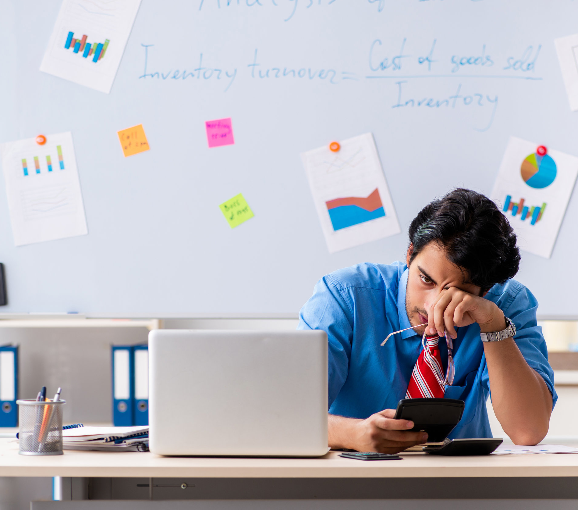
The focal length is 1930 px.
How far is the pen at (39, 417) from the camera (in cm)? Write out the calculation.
Edge pixels: (42, 386), (35, 448)
Actual size parallel to the image plane ≈ 15.6 cm
Size in pixels = √((42 − 35)² + (448 − 386)²) = 62 px
Depth = focal length × actual size ÷ size in pixels = 1930 × 15.6 ÷ 62 = 485.6 cm
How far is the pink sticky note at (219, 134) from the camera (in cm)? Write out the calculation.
Edge pixels: (217, 119), (221, 145)
Actual size parallel to the image plane ≈ 7.9 cm
Size in pixels = √((221 − 217)² + (145 − 119)²) = 26 px
Depth = focal length × actual size ÷ size in pixels = 1930 × 7.9 ÷ 26 = 586.4 cm
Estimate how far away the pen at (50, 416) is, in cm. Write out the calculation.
Edge pixels: (59, 387), (39, 450)
Actual size parallel to the image plane ≈ 16.7 cm
Size in pixels = √((59 − 39)² + (450 − 387)²) = 66 px
Depth = focal length × actual size ÷ size in pixels = 1930 × 16.7 ÷ 66 = 488.3 cm
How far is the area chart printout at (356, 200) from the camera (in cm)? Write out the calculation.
Edge pixels: (333, 141), (363, 243)
Actual size parallel to the image plane ≈ 31.1 cm
Size in pixels = √((363 − 333)² + (243 − 141)²) = 106 px
Depth = focal length × actual size ÷ size in pixels = 1930 × 31.1 ÷ 106 = 566.3 cm
